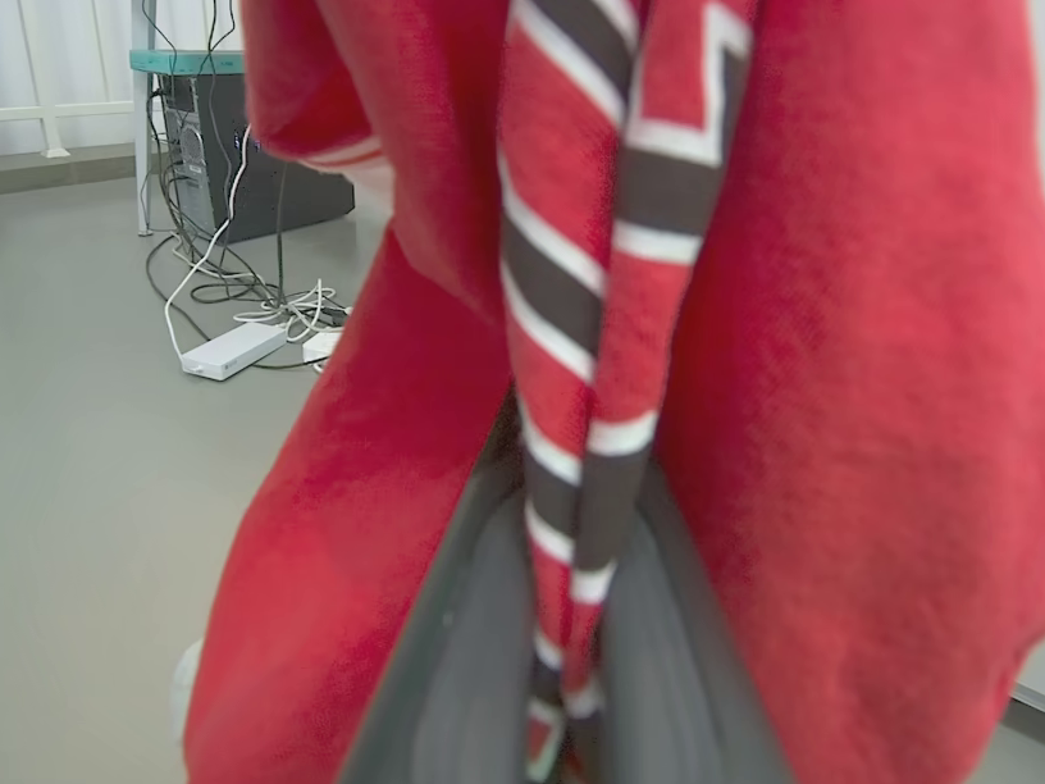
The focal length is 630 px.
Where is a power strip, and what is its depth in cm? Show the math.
Location: (215, 359)
Edges: (189, 374), (281, 328)
Size in pixels = sqrt((281 - 189)**2 + (374 - 328)**2) = 103 px
Actual size ~ 19.5 cm
Depth = focal length * actual size / size in pixels = 630 * 19.5 / 103 = 119.3 cm
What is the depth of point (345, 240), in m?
1.988
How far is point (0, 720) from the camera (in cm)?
58.9
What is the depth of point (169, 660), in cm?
66.7
